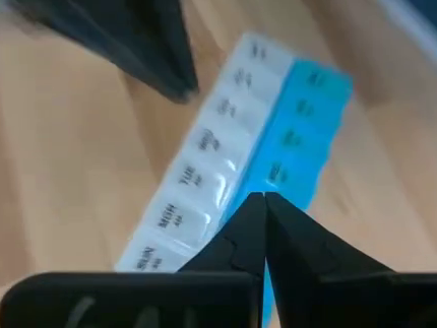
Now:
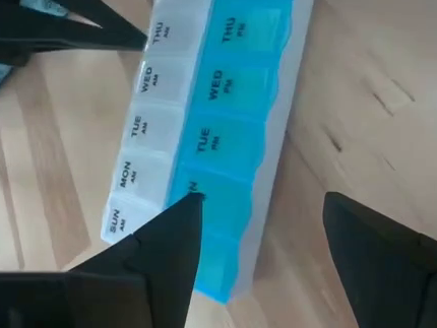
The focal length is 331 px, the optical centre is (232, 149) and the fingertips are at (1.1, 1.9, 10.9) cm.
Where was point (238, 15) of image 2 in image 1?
[295, 130]
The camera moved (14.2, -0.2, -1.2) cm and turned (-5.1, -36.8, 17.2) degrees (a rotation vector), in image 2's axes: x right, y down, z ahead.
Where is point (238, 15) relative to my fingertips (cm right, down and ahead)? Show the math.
In image 1: (295, 130)
Lens distortion: small
Without the rotation = (295, 130) rotated by (5.1, 36.8, -17.2) degrees = (572, 16)
Shift in x = 572 - 238 = 334 px
Pixels from centre = 572 - 232 = 340 px
Depth = (focal length · move right - pixels from centre · move ahead) / shift = (331 · 14.2 - 340 · (-1.2)) / 334 = (4700.2 - (-408)) / 334 = 5108.2 / 334 = 15.3 cm
Right of the camera = (x - centre x) · depth / focal length = (238 - 232) · 15.3 / 331 = 0.3 cm
Down from the camera = (y - centre y) · depth / focal length = (15 - 149) · 15.3 / 331 = -6.2 cm
Offset = (right, down, depth) - fingertips = (0.3, -6.2, 15.3) - (1.1, 1.9, 10.9) = (-0.8, -8.1, 4.4) cm
Between the fingers? no
